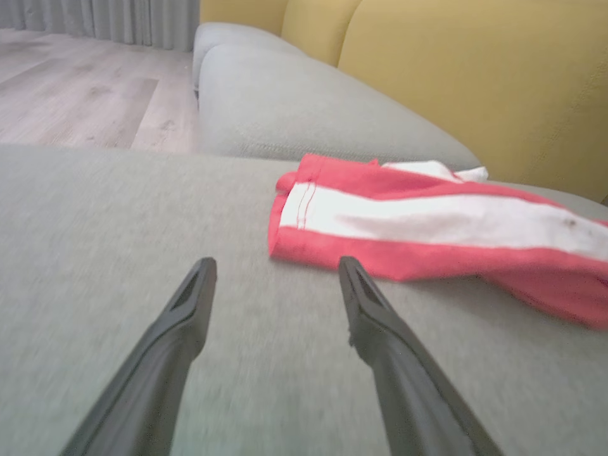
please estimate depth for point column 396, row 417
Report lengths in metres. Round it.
0.07 metres, roughly.

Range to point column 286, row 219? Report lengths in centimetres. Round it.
Maybe 21 centimetres.

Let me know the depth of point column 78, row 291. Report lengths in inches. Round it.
The camera is 6 inches from point column 78, row 291.

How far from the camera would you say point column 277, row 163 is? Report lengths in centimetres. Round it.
It's 34 centimetres away.

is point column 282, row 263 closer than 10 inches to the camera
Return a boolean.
True

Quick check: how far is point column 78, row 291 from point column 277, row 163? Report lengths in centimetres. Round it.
Approximately 23 centimetres.

